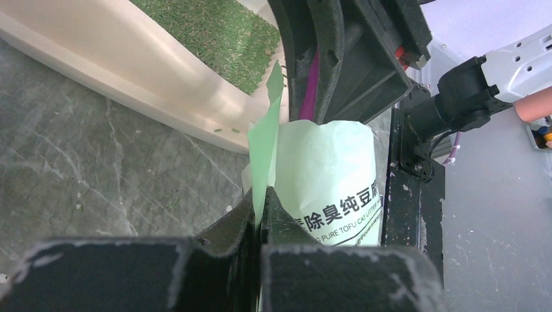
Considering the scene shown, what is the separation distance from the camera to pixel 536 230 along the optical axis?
0.571m

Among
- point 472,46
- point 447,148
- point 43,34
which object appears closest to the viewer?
point 43,34

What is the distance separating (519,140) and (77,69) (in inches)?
34.00

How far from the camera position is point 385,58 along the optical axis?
0.158 meters

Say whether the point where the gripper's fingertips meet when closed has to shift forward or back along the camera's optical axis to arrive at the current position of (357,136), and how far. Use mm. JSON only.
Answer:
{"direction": "forward", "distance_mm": 42}

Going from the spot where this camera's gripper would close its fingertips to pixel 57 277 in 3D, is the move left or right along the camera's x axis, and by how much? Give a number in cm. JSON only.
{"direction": "left", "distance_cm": 1.8}

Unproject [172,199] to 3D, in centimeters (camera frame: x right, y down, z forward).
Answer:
(-10.9, 4.5, 29.9)

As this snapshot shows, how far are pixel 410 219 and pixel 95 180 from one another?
423mm

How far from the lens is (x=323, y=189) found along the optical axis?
0.627ft

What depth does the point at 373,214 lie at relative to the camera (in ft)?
0.649

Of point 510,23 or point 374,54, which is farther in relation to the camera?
point 510,23

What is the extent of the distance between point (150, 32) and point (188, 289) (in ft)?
0.689

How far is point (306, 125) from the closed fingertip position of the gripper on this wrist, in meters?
0.065

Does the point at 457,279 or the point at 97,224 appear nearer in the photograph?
the point at 97,224

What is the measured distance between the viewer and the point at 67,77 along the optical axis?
0.960 ft

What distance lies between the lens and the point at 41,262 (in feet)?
0.106

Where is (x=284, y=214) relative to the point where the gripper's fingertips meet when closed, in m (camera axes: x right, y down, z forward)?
(0.009, 0.003, -0.047)

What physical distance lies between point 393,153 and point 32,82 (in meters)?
0.479

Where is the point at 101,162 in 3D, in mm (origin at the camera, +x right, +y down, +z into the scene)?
(-175, 5, 281)

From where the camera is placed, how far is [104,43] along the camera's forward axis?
209 mm

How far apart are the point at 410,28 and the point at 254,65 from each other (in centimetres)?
27.2

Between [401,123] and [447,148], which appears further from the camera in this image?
[447,148]

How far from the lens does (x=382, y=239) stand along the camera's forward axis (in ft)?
1.308

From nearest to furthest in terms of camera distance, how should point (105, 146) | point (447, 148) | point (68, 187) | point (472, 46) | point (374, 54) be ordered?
1. point (374, 54)
2. point (68, 187)
3. point (105, 146)
4. point (447, 148)
5. point (472, 46)

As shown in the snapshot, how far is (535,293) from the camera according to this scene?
0.503 metres

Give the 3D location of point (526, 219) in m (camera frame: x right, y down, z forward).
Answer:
(0.514, 0.126, 0.569)

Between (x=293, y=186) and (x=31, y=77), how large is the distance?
0.946ft
